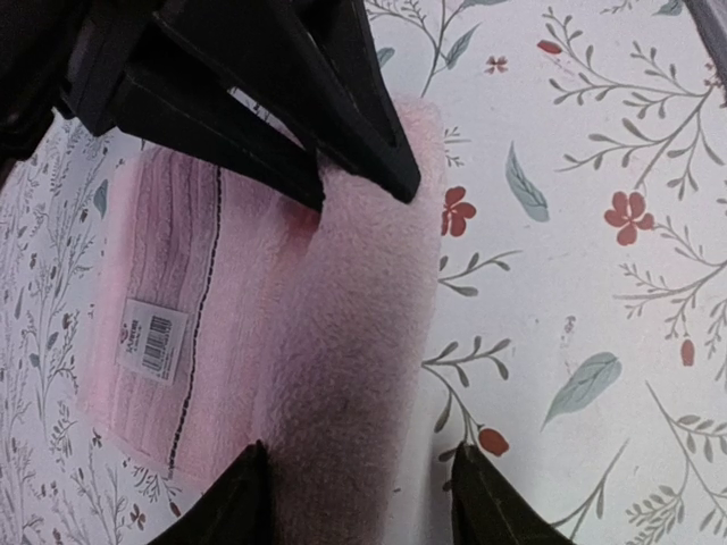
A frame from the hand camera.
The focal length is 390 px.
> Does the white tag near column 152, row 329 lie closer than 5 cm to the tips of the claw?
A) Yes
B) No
B)
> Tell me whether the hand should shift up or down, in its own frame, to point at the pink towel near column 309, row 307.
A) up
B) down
A)
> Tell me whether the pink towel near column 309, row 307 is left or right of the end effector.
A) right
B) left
B)
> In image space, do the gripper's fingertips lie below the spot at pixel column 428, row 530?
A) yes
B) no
B)
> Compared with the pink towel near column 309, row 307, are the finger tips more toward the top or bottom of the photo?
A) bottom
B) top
A)
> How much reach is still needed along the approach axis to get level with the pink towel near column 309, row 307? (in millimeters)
17 mm
